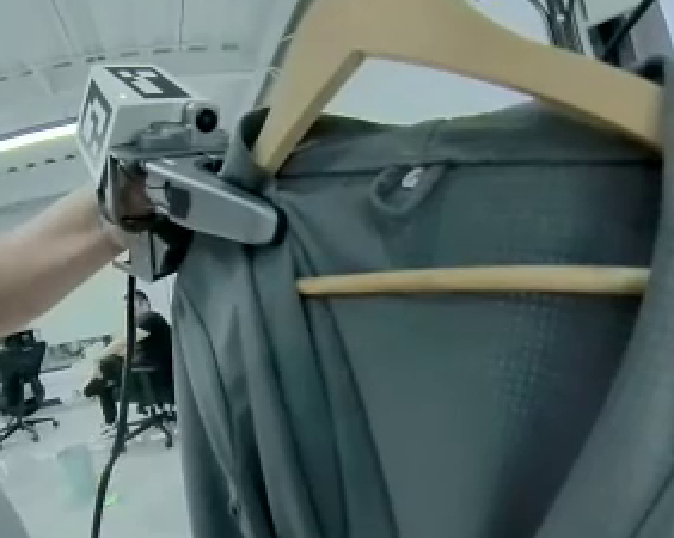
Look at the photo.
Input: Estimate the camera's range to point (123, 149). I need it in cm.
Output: Around 23 centimetres.
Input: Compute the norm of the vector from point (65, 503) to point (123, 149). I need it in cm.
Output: Around 229 centimetres.
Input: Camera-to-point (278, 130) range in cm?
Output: Around 20 centimetres.
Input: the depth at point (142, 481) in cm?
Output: Around 170 centimetres.
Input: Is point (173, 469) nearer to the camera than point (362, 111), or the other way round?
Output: Point (362, 111).
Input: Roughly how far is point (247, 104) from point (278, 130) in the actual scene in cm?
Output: Around 318 centimetres.
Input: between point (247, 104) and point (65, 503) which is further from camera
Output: Point (247, 104).
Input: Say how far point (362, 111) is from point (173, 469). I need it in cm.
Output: Around 221 centimetres.
